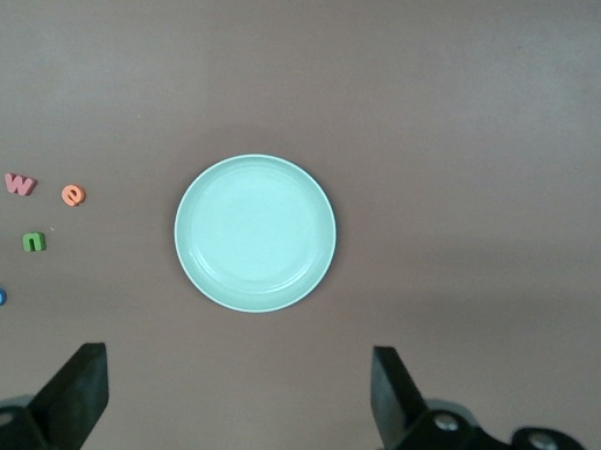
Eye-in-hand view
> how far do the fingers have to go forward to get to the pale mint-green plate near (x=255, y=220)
0.407m
